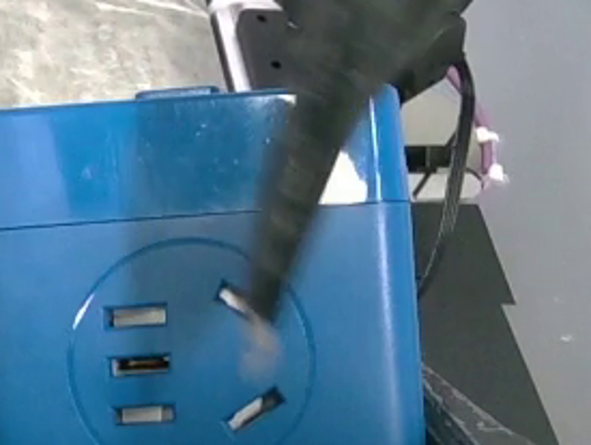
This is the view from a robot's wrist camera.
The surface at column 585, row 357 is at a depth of 435 mm.
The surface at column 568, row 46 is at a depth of 601 mm.
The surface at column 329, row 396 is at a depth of 107 mm.
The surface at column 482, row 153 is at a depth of 508 mm.
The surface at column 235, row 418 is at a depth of 106 mm.
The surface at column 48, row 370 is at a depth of 104 mm.
